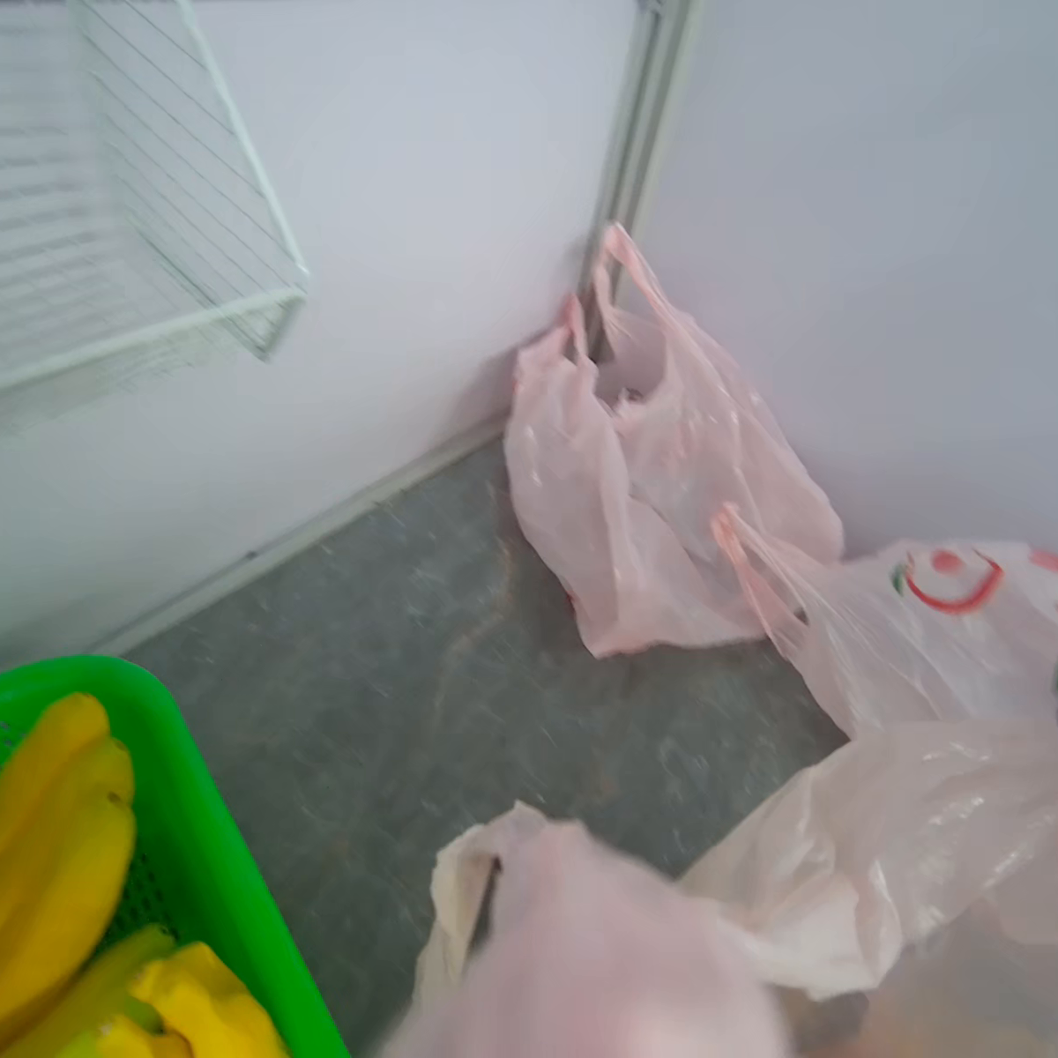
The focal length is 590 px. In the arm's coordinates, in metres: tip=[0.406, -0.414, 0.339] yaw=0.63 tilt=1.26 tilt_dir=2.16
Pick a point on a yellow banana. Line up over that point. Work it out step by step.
Yellow banana: at (52, 931)
Spot straight below the gripper: below the picture
Error right in the picture: about -0.178 m
Error up in the picture: about 0.033 m
Picture right, in the arm's axes = (cos(yaw), sin(yaw)) = (cos(0.63), sin(0.63)) = (0.808, 0.589)
Picture up, in the arm's axes = (-sin(yaw), cos(yaw)) = (-0.589, 0.808)
Move = error right * picture right + error up * picture up = -0.178 * (0.808, 0.589) + 0.033 * (-0.589, 0.808) = (-0.163, -0.078) m
Goal = tip + move = (0.406, -0.414) + (-0.163, -0.078) = (0.243, -0.492) m
Length of the move = sqrt((-0.163)^2 + (-0.078)^2) = 0.181 m
Already lined up (within 0.02 m)? 0.181 >= 0.02, so no
